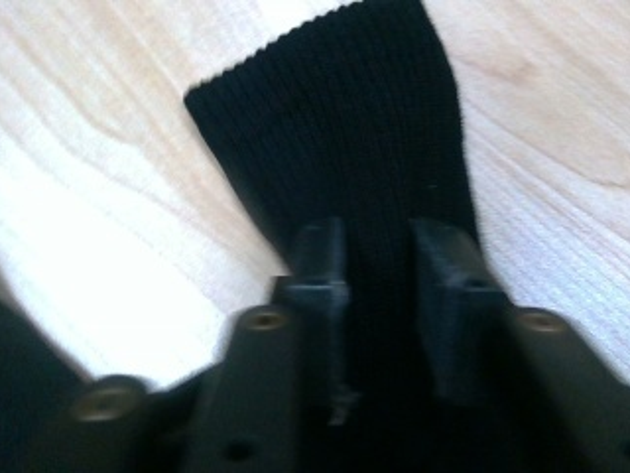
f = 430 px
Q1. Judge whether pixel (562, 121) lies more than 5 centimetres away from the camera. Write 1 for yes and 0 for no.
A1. 1

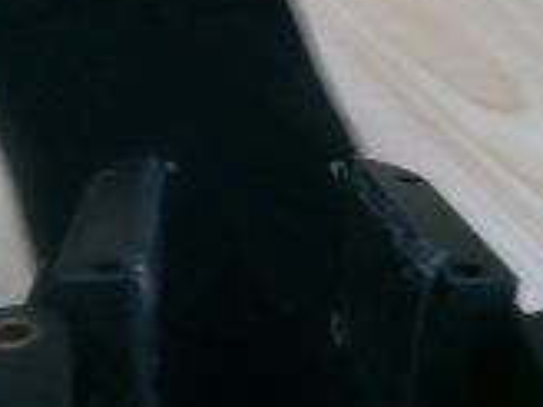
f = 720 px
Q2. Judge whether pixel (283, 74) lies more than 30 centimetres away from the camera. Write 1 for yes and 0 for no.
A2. 0

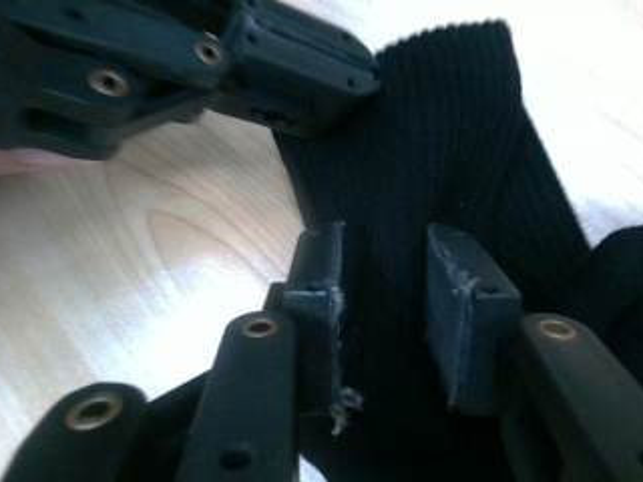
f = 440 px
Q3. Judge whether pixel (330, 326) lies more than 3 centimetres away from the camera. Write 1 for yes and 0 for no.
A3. 1

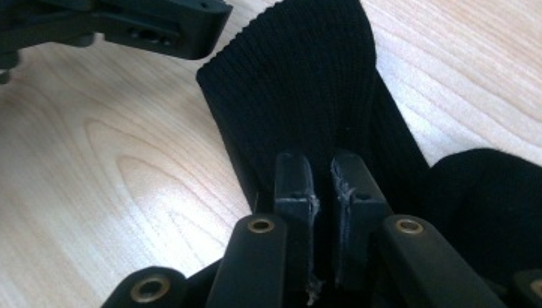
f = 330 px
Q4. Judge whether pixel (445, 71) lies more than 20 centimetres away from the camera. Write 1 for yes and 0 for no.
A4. 0

